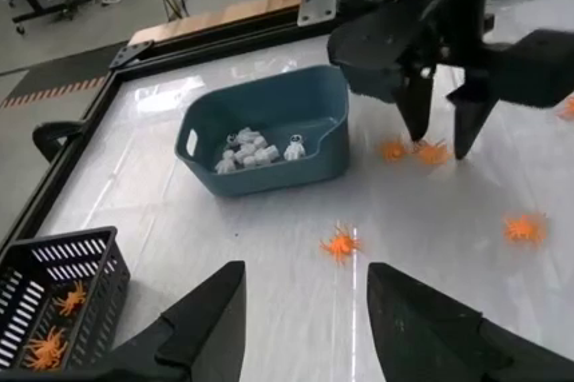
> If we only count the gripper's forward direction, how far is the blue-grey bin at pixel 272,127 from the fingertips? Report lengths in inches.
approx. 13.7 inches
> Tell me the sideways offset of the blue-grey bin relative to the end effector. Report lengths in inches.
left by 0.3 inches
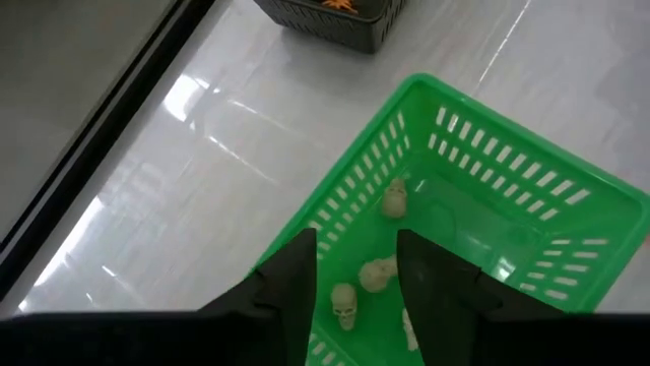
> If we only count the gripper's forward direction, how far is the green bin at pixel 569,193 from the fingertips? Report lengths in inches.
approx. 1.4 inches
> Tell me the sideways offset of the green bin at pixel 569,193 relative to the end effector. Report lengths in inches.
right by 3.7 inches
